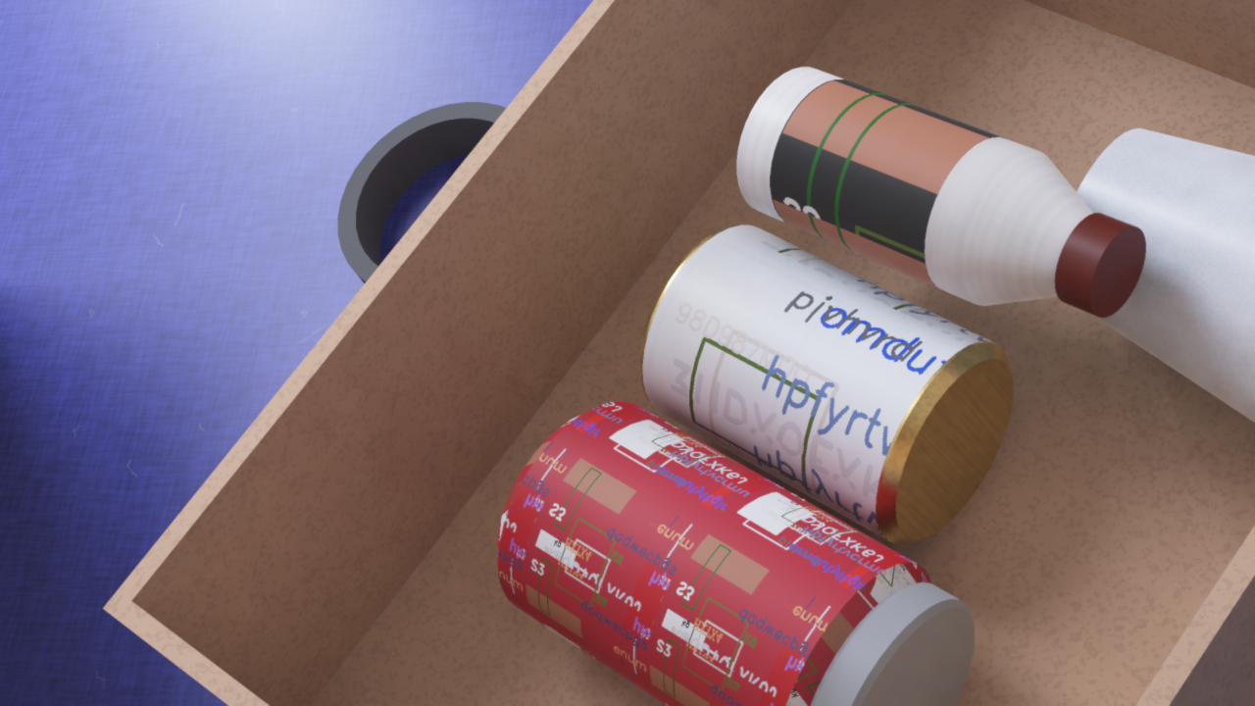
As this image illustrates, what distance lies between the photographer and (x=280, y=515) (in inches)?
28.36

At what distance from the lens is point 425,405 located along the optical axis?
756 mm

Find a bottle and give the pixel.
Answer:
[930, 197]

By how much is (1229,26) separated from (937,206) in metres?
0.16

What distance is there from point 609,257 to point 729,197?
59 millimetres

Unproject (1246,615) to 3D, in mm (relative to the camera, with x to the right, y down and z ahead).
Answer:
(167, 71, 578)

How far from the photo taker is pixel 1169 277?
0.67m

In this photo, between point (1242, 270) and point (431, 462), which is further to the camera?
point (431, 462)

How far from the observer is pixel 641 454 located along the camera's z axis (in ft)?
2.28

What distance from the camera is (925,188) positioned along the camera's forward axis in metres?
0.67

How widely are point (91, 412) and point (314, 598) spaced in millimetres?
183

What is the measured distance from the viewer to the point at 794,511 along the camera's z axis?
678 millimetres

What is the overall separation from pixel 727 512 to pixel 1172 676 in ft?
0.53

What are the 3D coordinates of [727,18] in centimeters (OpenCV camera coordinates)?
(3.7, -12.5, 79.7)

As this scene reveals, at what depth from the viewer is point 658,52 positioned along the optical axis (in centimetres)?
77.3

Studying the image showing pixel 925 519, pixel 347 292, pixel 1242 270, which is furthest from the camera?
pixel 347 292

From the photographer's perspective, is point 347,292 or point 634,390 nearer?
point 634,390

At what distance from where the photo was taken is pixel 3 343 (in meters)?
0.92
